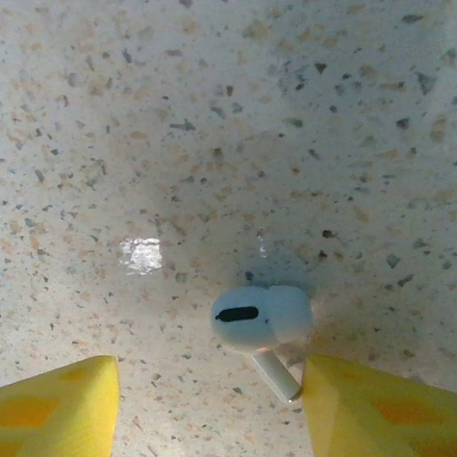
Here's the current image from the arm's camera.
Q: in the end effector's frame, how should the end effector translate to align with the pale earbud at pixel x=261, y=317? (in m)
right: 0.011 m, then up: 0.020 m
